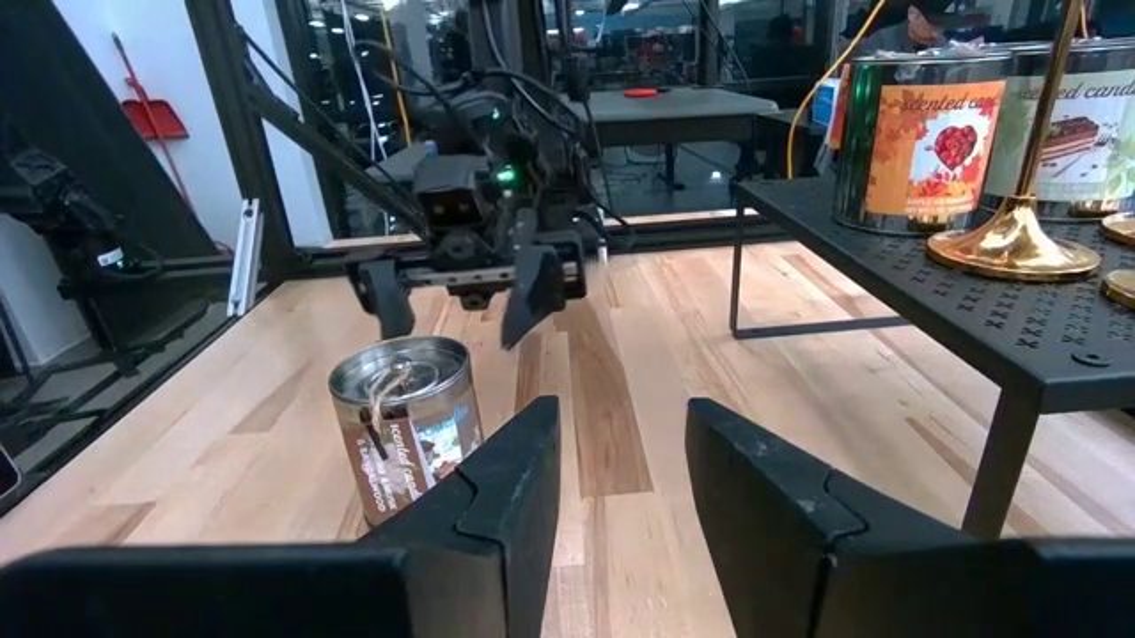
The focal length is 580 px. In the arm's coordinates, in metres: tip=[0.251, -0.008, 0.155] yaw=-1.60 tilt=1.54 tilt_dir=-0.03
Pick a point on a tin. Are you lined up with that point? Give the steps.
Tin: pixel (403, 397)
Where the gripper would land if lowered vertically: below the picture
Offset right in the picture ≈ -0.101 m
Offset up in the picture ≈ 0.157 m
Picture right, in the arm's axes = (cos(yaw), sin(yaw)) = (cos(-1.60), sin(-1.60)) = (-0.029, -1.000)
Picture up, in the arm's axes = (-sin(yaw), cos(yaw)) = (1.000, -0.029)
Move = offset right × picture right + offset up × picture up = -0.101 × (-0.029, -1.000) + 0.157 × (1.000, -0.029) = (0.160, 0.096) m
New position = tip + move = (0.251, -0.008) + (0.160, 0.096) = (0.411, 0.088) m
Distance to move = √(0.160² + 0.096²) = 0.187 m
Lined up (within 0.02 m)? 0.187 ≥ 0.02, so no
